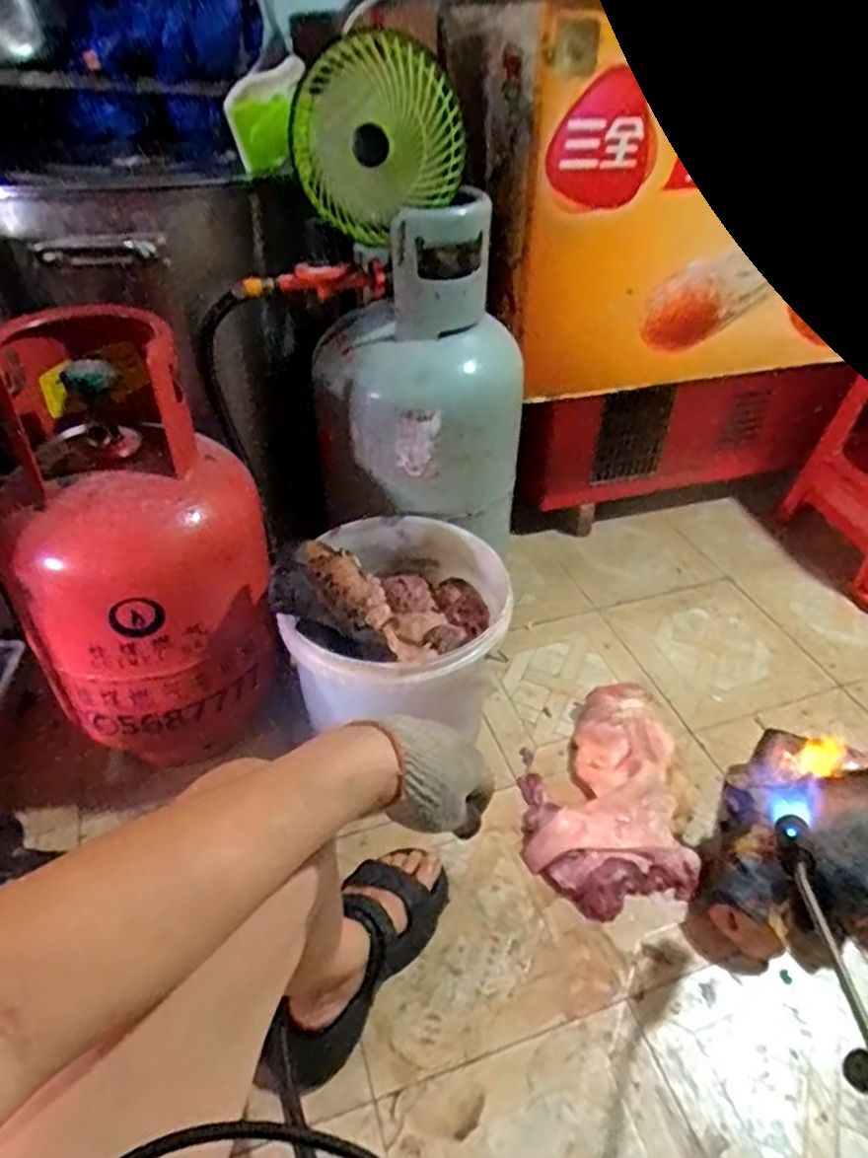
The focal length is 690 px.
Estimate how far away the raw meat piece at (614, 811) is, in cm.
100.1
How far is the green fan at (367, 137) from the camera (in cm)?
93.4
